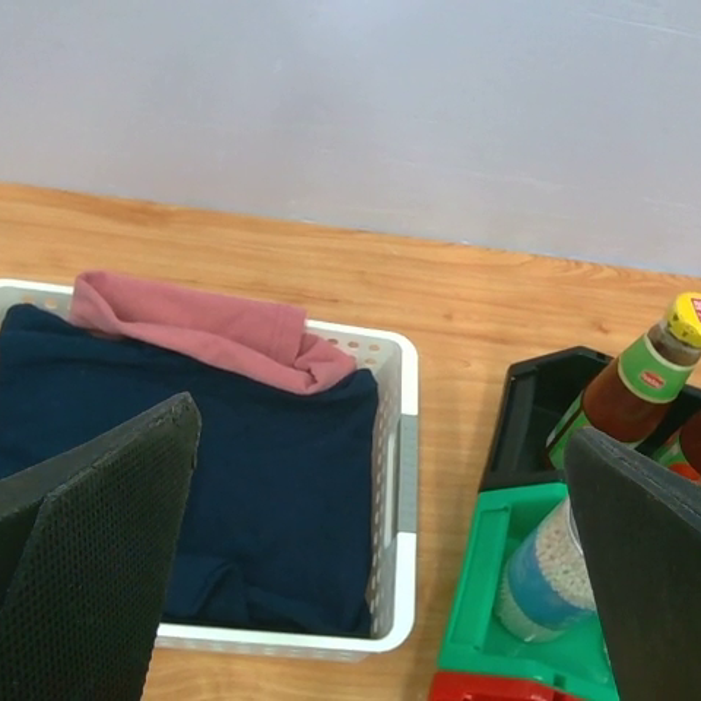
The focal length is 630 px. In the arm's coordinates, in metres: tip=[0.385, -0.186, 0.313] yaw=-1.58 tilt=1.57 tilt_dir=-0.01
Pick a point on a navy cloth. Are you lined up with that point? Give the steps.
Navy cloth: at (273, 546)
Where the gripper would land if lowered vertically: below the picture
Error right in the picture ≈ -0.026 m
Error up in the picture ≈ 0.072 m
Picture right, in the arm's axes = (cos(yaw), sin(yaw)) = (cos(-1.58), sin(-1.58)) = (-0.009, -1.000)
Picture up, in the arm's axes = (-sin(yaw), cos(yaw)) = (1.000, -0.009)
Move = error right × picture right + error up × picture up = -0.026 × (-0.009, -1.000) + 0.072 × (1.000, -0.009) = (0.072, 0.025) m
Goal = tip + move = (0.385, -0.186) + (0.072, 0.025) = (0.457, -0.161) m
Length of the move = √(0.072² + 0.025²) = 0.076 m
Lined up (within 0.02 m)? 0.076 ≥ 0.02, so no
